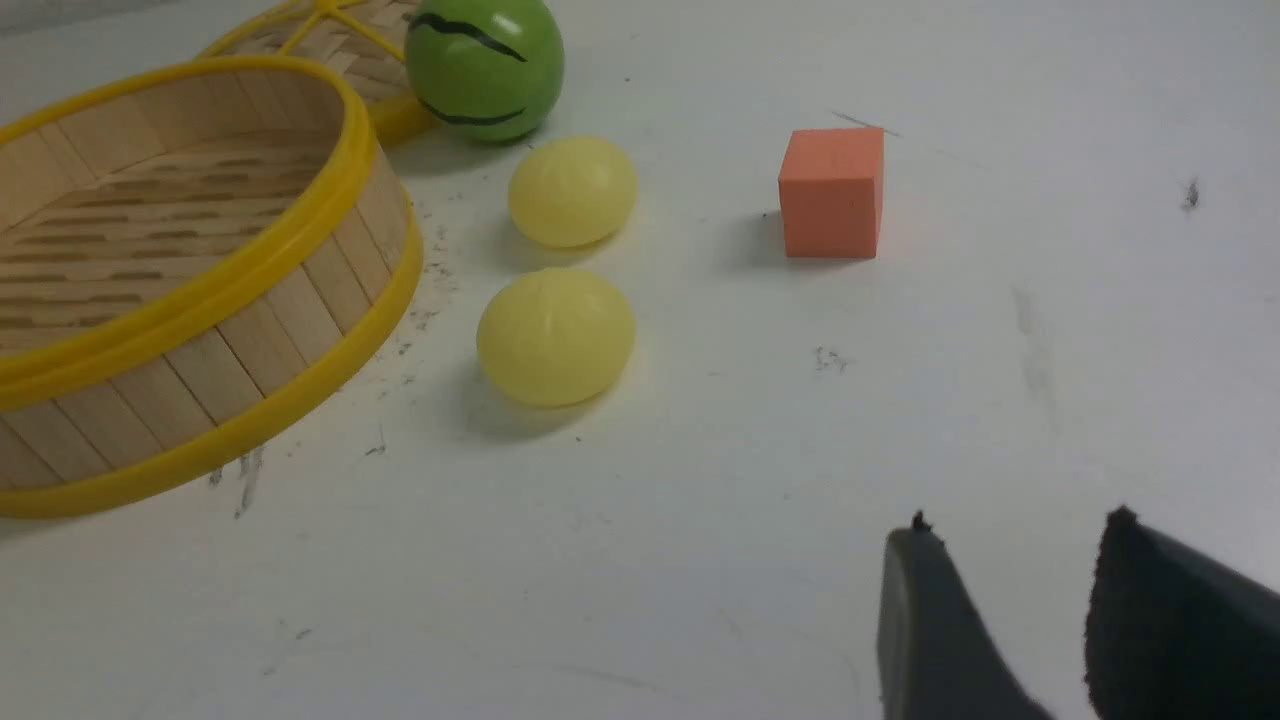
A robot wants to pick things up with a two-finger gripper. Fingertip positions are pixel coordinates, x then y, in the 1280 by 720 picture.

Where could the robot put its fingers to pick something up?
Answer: [[460, 396], [666, 323]]

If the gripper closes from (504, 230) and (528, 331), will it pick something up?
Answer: No

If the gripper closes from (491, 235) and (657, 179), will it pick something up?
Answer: Yes

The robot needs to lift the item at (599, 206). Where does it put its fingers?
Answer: [[499, 265], [666, 179]]

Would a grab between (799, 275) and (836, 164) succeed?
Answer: Yes

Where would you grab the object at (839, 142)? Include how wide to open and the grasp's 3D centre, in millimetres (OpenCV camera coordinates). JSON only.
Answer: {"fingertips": [[763, 215], [913, 214]], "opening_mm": 57, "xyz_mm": [68, -62, 349]}

